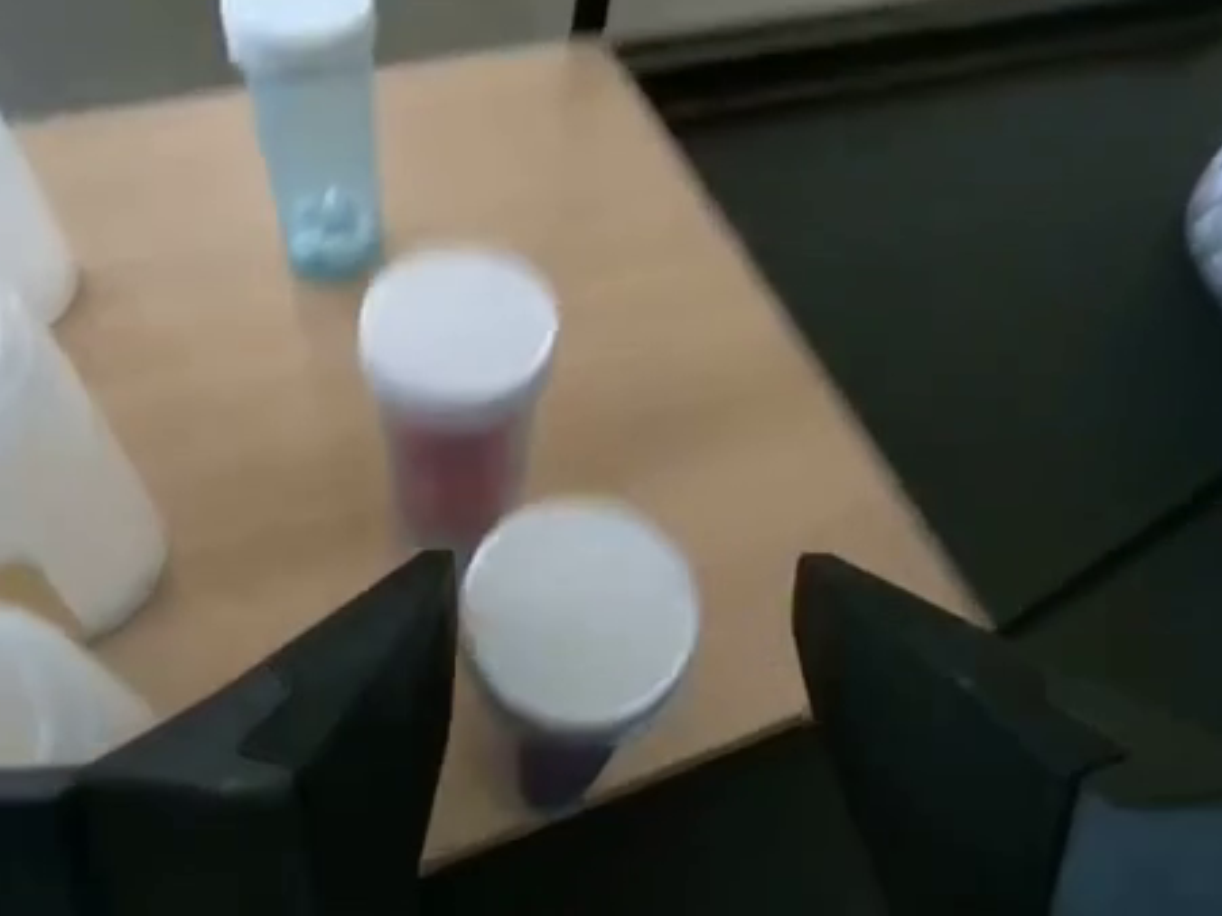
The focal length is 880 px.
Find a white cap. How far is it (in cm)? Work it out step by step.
Location: (581, 594)
Endpoints: (461, 616), (697, 616)
Span in pixels = 697 − 461 = 236 px
Actual span ≈ 2.6 cm
Depth = focal length × actual span / span in pixels = 880 × 2.6 / 236 = 9.7 cm
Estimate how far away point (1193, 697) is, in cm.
20.9
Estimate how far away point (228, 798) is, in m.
0.049
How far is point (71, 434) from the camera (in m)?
0.119
